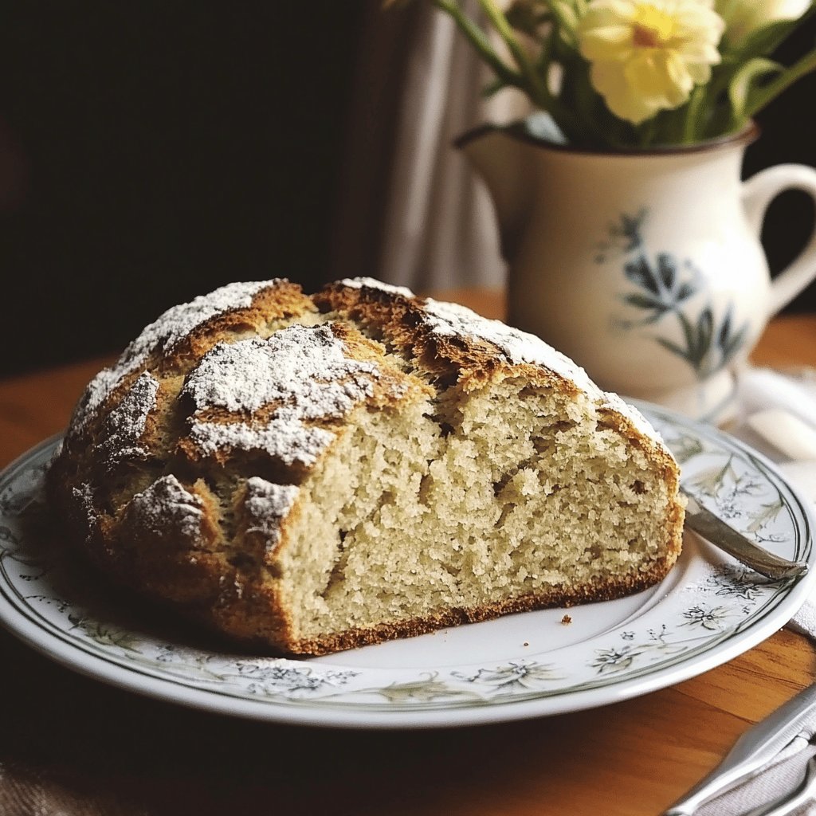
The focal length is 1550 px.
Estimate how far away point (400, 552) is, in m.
0.476
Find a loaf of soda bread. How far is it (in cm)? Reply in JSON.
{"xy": [357, 469], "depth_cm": 46.3}
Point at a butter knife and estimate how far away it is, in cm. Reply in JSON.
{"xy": [738, 543], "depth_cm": 48.9}
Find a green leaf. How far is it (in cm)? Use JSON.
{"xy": [748, 85], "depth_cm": 61.2}
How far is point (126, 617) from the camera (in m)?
0.456
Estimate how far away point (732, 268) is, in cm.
61.9
